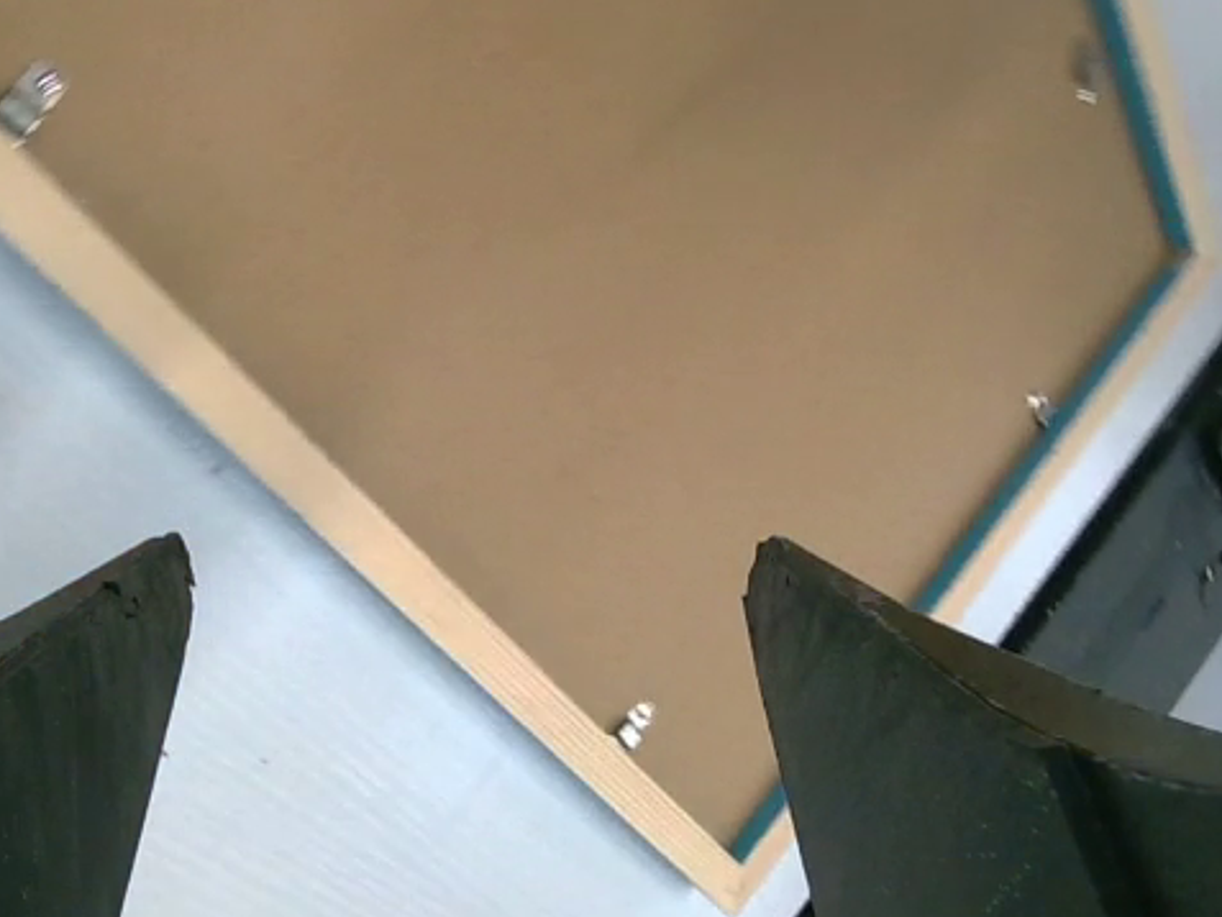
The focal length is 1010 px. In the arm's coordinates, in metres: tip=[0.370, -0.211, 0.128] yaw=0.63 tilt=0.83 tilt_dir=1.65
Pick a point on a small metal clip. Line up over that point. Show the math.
Small metal clip: at (37, 93)
Going straight down, the gripper lands at: (260, 443)
Gap right in the image ≈ -0.041 m
Gap up in the image ≈ 0.076 m
Image right, in the arm's axes = (cos(yaw), sin(yaw)) = (cos(0.63), sin(0.63)) = (0.808, 0.589)
Image up, in the arm's axes = (-sin(yaw), cos(yaw)) = (-0.589, 0.808)
Move = gap right × image right + gap up × image up = -0.041 × (0.808, 0.589) + 0.076 × (-0.589, 0.808) = (-0.078, 0.037) m
Goal = tip + move = (0.370, -0.211) + (-0.078, 0.037) = (0.292, -0.174) m
Length of the move = √((-0.078)² + 0.037²) = 0.086 m
Lined up already (within 0.02 m)? 0.086 ≥ 0.02, so no
